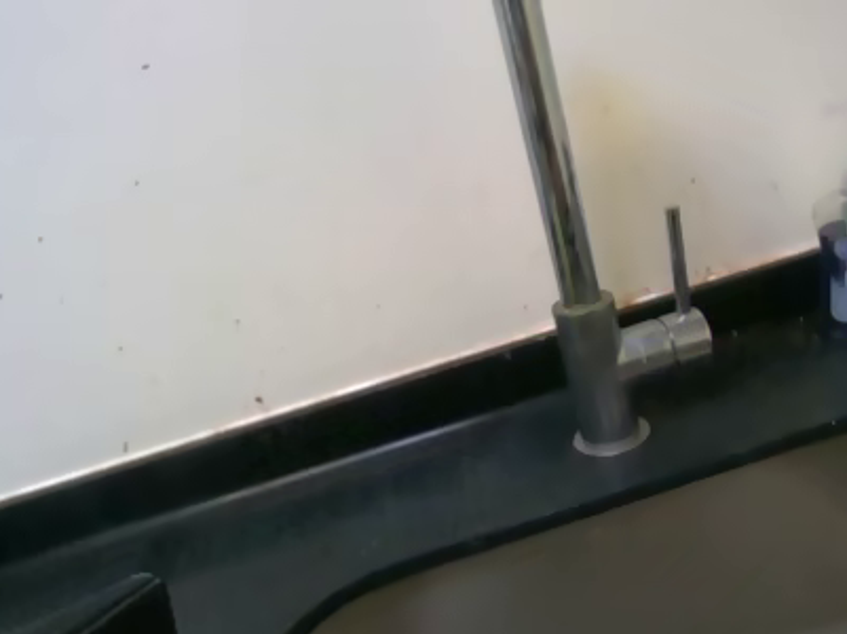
Prompt: How deep is the faucet relative to the fingertips, in the gripper's pointing direction? Round it.
Response: 29 centimetres.

Prompt: How far is the faucet displaced sideways from the gripper fingers? Round it.
Response: Right 5 centimetres.

